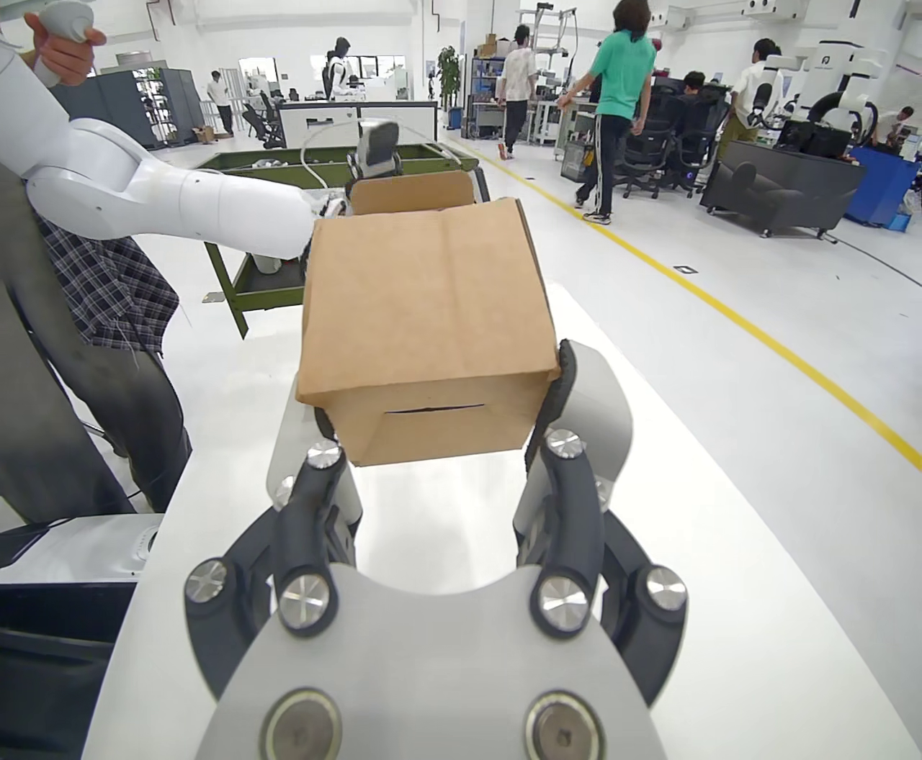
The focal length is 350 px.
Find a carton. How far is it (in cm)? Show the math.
Location: (423, 304)
Opposite edges: (301, 348), (551, 319)
Size in pixels = √((551 − 301)² + (348 − 319)²) = 252 px
Real size ≈ 7.1 cm
Depth = focal length × real size ÷ size in pixels = 350 × 7.1 ÷ 252 = 9.9 cm
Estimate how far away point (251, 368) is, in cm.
52.6
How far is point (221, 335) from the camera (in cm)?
181.9
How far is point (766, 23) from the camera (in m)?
4.22
